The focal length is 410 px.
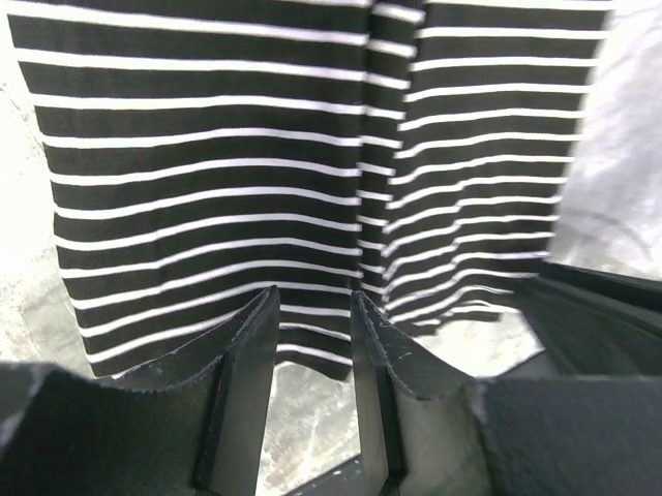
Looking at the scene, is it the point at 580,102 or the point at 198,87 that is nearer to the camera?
the point at 198,87

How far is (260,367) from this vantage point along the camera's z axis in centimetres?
11.5

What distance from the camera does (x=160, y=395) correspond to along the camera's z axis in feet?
0.164

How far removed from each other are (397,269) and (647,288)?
97 mm

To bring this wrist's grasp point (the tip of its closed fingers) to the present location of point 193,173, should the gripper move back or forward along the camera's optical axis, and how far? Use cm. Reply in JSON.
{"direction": "back", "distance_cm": 2.6}

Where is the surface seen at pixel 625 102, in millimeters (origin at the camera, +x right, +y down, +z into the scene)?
(149, -75, 201)

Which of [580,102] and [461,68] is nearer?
[461,68]

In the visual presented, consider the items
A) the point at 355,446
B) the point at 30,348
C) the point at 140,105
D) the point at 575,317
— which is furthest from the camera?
the point at 355,446

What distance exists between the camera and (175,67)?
10.6cm

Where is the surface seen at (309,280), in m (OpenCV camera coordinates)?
(-0.008, 0.012, 0.158)

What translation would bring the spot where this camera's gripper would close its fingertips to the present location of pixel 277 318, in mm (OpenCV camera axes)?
(-13, 7, -3)

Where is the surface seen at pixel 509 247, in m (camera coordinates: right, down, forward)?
(0.088, -0.002, 0.198)

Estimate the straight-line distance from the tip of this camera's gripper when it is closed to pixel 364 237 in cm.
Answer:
3.1

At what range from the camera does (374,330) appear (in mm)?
102

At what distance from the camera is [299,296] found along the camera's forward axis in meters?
0.160

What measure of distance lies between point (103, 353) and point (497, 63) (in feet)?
0.569

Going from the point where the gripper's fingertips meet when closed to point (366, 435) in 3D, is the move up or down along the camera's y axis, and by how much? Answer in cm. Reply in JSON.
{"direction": "down", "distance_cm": 2.2}

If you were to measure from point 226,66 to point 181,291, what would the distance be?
0.074 metres

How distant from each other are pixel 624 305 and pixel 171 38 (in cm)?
17.4

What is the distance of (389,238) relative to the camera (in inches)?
6.43

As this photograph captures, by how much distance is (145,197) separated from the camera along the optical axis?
0.119 meters

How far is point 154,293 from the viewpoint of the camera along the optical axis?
0.135 m

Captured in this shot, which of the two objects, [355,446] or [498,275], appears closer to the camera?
[498,275]

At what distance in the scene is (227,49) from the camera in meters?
0.110

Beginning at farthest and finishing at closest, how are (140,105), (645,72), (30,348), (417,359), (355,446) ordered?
(355,446) → (645,72) → (30,348) → (140,105) → (417,359)

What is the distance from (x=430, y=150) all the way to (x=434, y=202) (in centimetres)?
2.3

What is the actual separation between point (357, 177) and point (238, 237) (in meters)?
0.046
